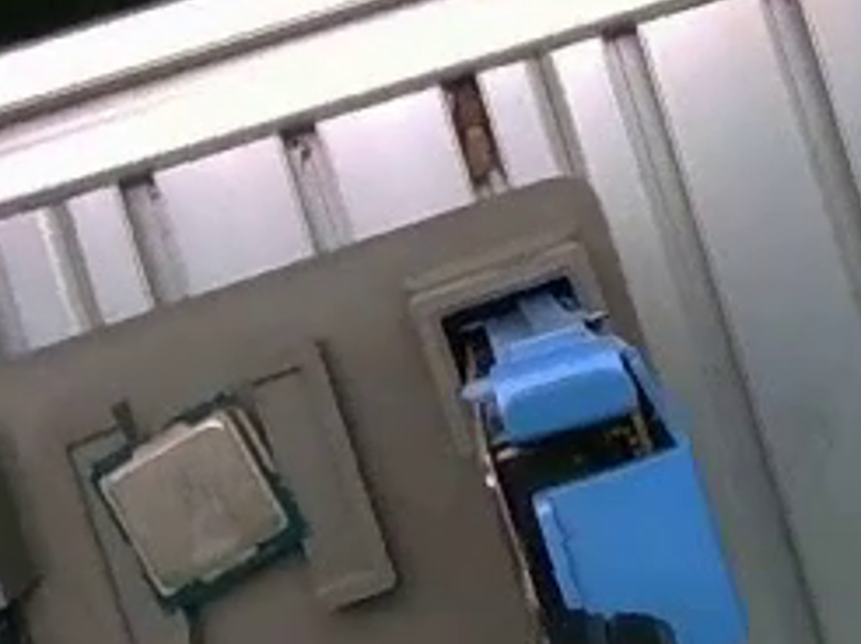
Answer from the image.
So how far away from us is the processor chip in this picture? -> about 303 mm
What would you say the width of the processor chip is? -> about 34 mm
